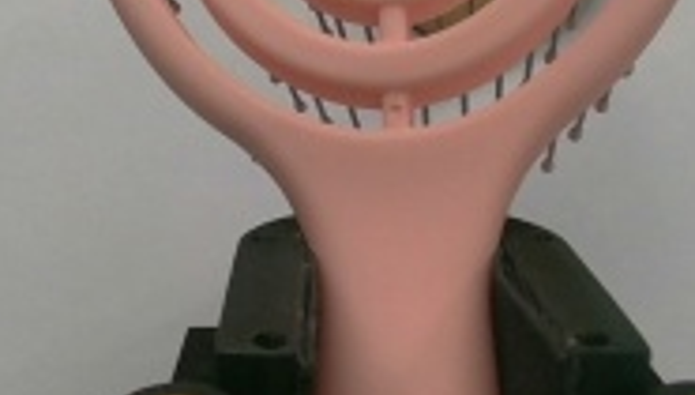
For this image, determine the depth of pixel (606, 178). Roughly 23.9 cm.
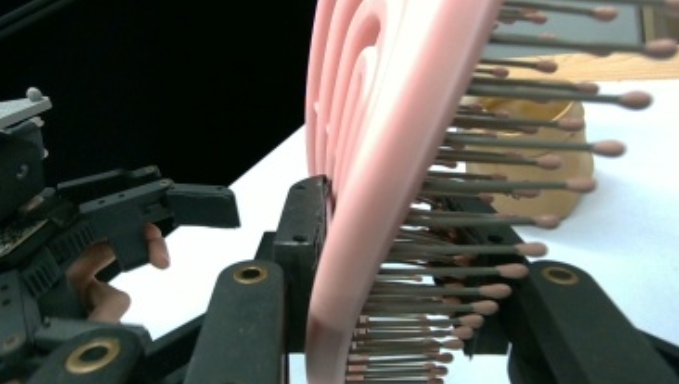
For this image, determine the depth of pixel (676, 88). Roughly 31.6 cm.
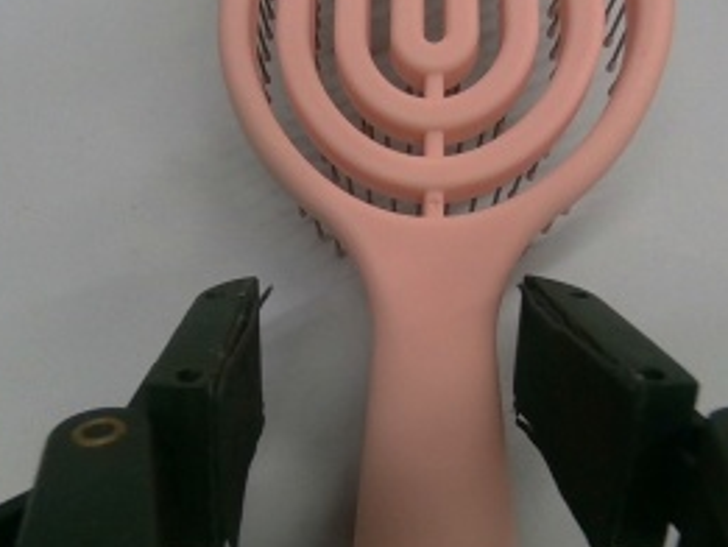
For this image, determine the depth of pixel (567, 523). Roughly 11.1 cm.
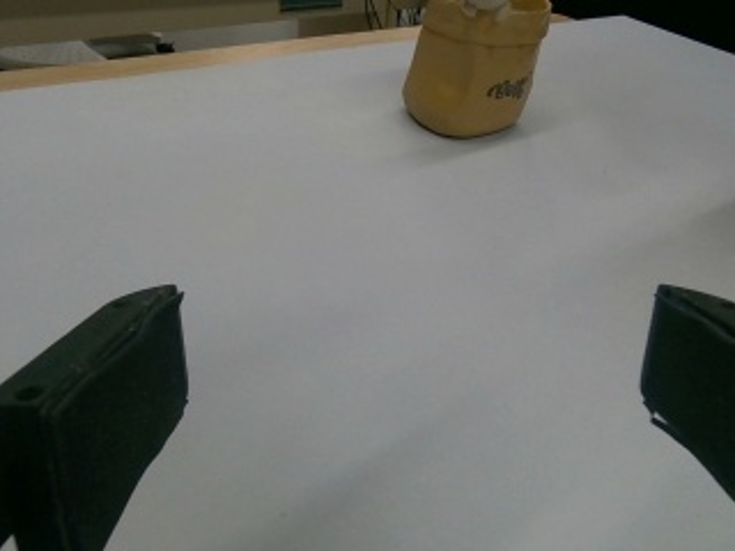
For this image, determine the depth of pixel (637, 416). Roughly 17.6 cm.
